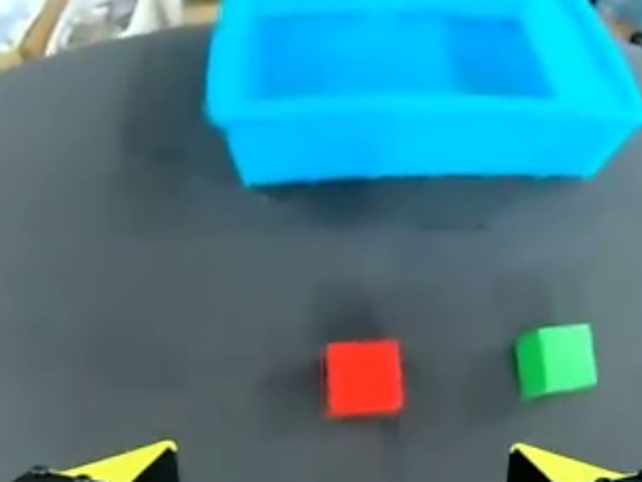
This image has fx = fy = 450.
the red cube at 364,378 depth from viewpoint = 7.2 in
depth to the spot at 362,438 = 7.8 in
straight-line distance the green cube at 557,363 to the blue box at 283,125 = 6.6 in
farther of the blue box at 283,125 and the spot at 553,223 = the spot at 553,223
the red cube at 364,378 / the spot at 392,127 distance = 4.6 in
